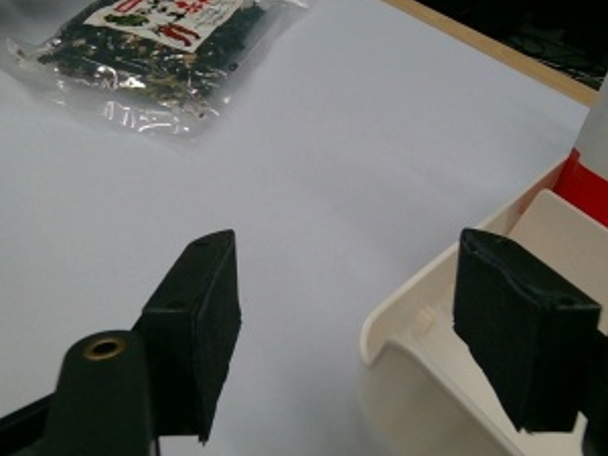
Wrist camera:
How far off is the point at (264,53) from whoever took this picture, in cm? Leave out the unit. 41.4
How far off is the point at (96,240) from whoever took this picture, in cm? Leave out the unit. 26.6
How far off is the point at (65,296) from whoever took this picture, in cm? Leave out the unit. 24.0
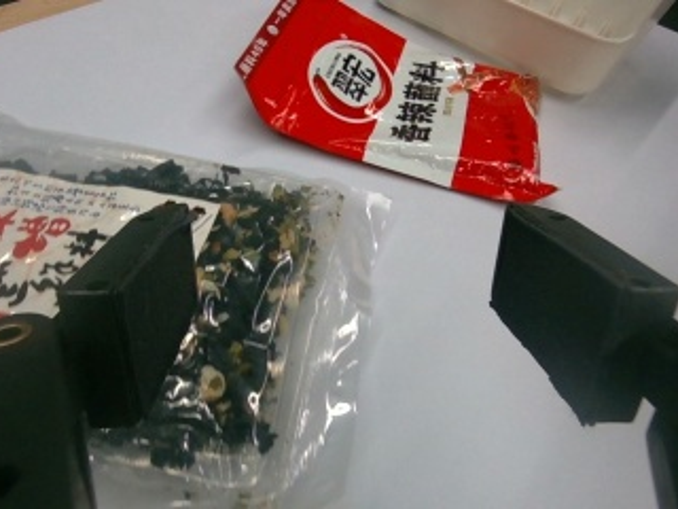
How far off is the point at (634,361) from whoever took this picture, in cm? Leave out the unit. 7.9
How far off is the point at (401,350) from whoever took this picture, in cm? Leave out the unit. 22.5
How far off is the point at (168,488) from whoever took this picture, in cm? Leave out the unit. 16.3
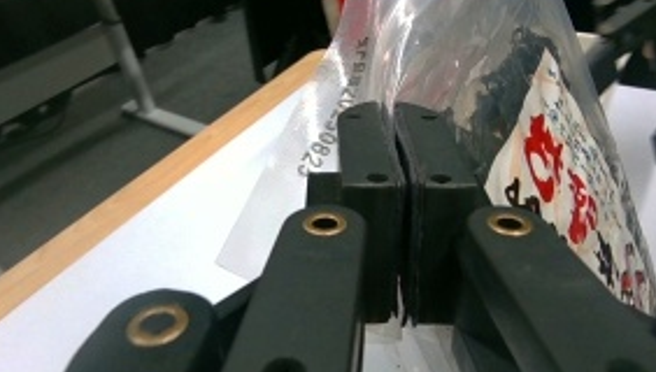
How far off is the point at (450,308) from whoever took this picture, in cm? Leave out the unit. 8.8
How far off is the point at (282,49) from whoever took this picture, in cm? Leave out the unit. 164.6
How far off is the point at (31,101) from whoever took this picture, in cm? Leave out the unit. 166.8
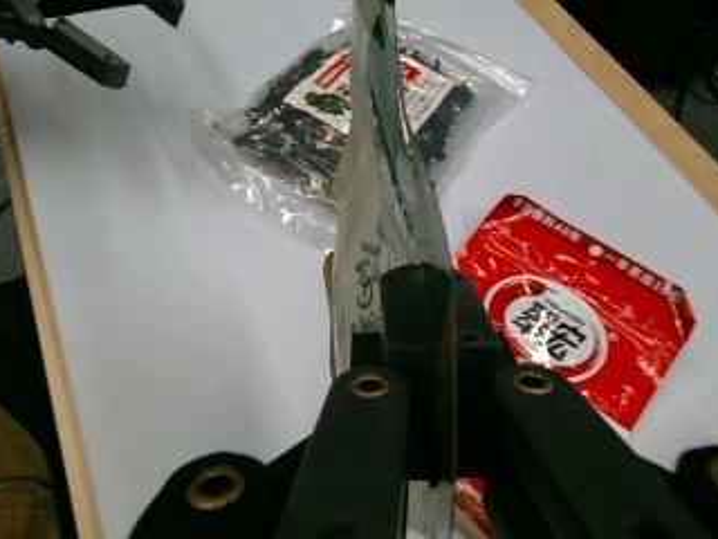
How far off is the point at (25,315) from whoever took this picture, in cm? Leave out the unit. 41.1
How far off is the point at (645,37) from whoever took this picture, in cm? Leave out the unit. 142.4
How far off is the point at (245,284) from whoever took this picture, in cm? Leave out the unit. 33.6
